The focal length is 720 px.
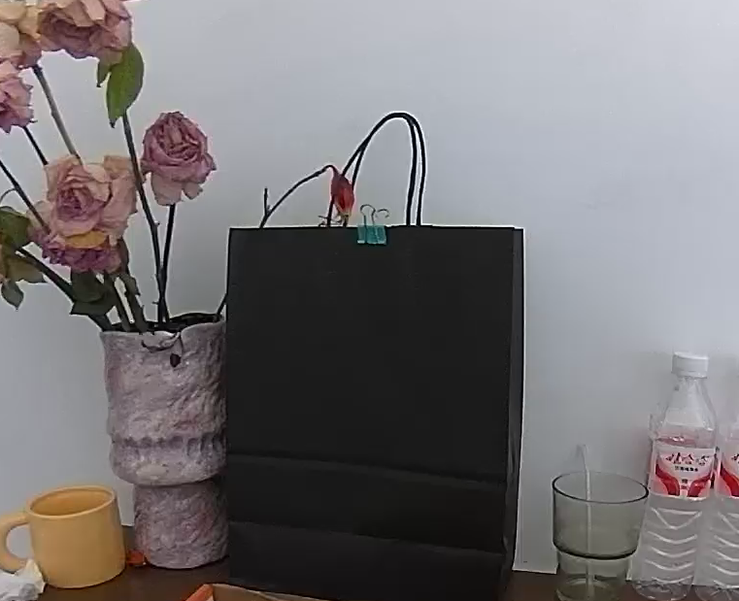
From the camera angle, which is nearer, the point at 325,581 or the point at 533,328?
the point at 325,581

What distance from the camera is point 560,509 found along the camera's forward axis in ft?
1.927

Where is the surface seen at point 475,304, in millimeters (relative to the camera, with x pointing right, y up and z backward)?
(82, -2, -559)

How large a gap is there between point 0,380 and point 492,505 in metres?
0.665

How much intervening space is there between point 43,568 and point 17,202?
45.3 cm

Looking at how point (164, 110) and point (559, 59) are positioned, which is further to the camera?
point (164, 110)

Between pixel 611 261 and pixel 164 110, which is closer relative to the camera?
pixel 611 261

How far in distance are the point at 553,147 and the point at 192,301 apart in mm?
399

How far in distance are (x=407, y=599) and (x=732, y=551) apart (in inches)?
11.86

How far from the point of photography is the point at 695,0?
592 millimetres

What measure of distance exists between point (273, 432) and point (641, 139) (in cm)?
42.4

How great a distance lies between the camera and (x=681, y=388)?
0.593m

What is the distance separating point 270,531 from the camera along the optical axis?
624 millimetres

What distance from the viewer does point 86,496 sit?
69.5 centimetres

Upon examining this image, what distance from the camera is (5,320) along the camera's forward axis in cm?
85.1

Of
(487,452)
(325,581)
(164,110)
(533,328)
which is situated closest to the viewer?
(487,452)

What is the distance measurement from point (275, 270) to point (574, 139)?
29.3cm

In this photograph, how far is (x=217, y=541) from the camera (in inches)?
27.05

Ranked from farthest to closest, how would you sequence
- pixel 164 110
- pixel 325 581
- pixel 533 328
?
pixel 164 110 → pixel 533 328 → pixel 325 581

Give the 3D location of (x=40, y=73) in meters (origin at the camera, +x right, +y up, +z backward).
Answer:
(-0.294, 0.223, -0.593)

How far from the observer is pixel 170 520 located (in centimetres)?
66.8

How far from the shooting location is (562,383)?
25.73 inches

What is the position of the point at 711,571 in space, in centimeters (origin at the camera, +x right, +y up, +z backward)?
(31.5, -23.3, -57.2)
